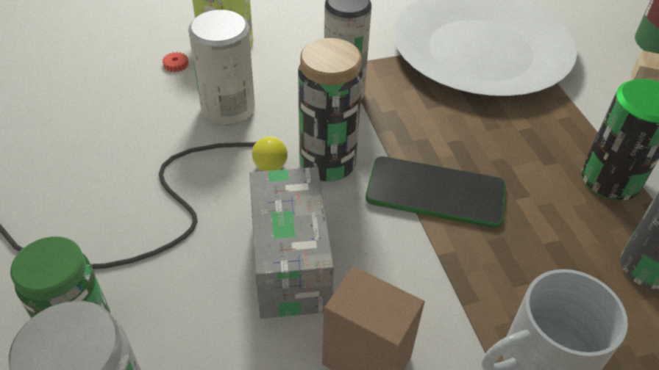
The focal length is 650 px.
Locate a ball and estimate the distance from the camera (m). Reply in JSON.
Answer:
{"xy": [269, 153], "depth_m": 0.703}

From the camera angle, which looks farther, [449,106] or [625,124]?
[449,106]

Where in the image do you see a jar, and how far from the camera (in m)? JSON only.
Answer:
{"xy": [329, 107], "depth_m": 0.637}

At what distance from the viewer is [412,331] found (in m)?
0.517

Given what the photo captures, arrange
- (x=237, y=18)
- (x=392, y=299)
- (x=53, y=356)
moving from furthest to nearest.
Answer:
(x=237, y=18) → (x=392, y=299) → (x=53, y=356)

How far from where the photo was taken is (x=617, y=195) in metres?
0.702

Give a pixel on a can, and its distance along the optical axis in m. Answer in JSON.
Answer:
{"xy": [223, 66], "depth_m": 0.714}

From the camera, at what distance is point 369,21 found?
73.3cm

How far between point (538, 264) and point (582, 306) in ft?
0.295

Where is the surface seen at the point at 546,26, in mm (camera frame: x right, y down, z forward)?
(303, -221, 907)

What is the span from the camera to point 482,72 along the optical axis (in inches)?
33.62

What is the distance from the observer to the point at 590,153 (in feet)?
2.319

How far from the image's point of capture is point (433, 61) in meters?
0.864

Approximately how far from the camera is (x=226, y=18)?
72.1 cm

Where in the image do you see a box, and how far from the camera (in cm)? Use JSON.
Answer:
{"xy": [369, 324], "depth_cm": 49.6}

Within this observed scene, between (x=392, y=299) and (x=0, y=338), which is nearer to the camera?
(x=392, y=299)

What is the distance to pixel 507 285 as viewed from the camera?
0.634m

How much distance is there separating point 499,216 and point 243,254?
26.8 centimetres

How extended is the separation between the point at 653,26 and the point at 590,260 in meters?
0.406

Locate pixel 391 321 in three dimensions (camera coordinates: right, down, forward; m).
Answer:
(0.048, 0.105, 0.498)

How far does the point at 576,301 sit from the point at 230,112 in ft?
1.408
